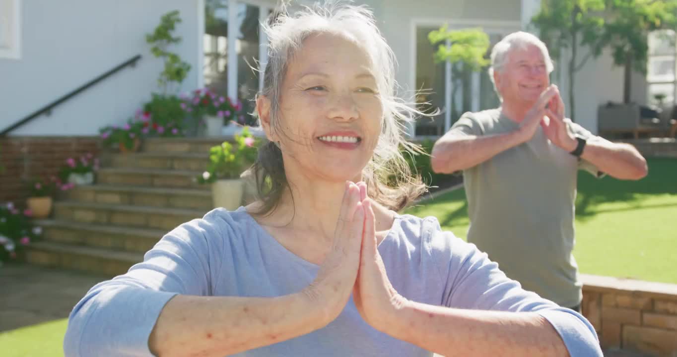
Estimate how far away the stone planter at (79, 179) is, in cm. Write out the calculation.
Edges: (67, 179), (94, 178)
Real size ~ 32.9 cm
Size in the image = sqrt((94 - 67)**2 + (179 - 178)**2) = 27 px
Focal length ~ 700 px
Depth = focal length * real size / size in the image = 700 * 32.9 / 27 = 853.0 cm
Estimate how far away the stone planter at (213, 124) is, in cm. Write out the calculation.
Edges: (213, 115), (213, 136)
Real size ~ 30.3 cm
Size in the image = 136 - 115 = 21 px
Depth = focal length * real size / size in the image = 700 * 30.3 / 21 = 1010.0 cm
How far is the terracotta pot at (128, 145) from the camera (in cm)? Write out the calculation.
Edges: (118, 149), (141, 142)
Real size ~ 31.8 cm
Size in the image = sqrt((141 - 118)**2 + (149 - 142)**2) = 24 px
Depth = focal length * real size / size in the image = 700 * 31.8 / 24 = 927.5 cm
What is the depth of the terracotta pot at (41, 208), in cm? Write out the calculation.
Edges: (27, 207), (52, 207)
Real size ~ 29.6 cm
Size in the image = 52 - 27 = 25 px
Depth = focal length * real size / size in the image = 700 * 29.6 / 25 = 828.8 cm
